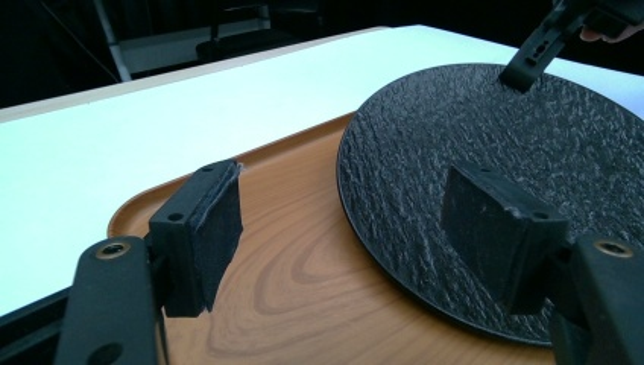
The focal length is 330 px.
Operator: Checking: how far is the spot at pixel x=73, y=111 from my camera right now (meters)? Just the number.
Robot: 0.355
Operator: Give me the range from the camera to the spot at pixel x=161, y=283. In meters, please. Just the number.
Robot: 0.072
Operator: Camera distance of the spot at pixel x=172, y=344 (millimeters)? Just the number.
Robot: 157
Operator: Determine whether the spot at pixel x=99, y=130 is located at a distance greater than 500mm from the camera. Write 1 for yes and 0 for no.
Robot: 0
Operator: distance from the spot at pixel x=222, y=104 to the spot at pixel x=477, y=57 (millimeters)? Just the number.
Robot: 401
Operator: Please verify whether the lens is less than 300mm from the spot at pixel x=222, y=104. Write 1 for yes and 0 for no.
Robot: 0
